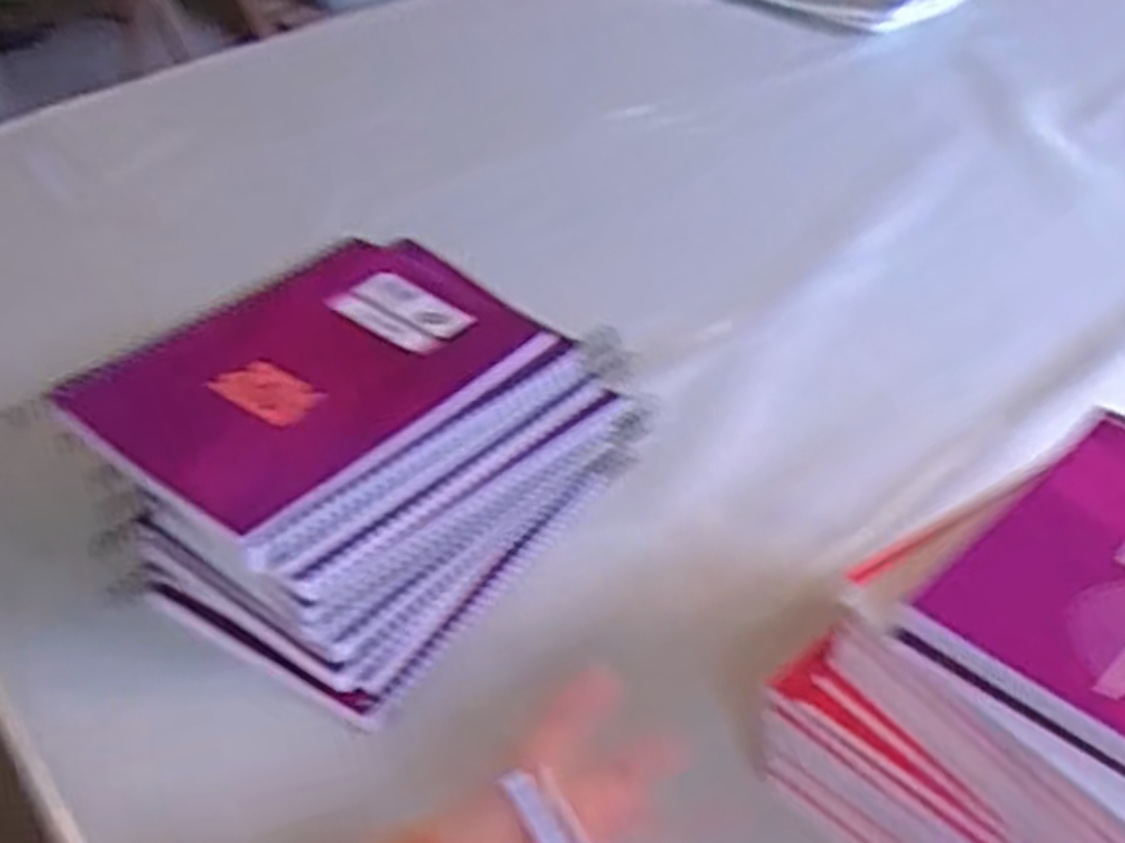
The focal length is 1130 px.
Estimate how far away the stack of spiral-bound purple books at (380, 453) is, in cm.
60.2
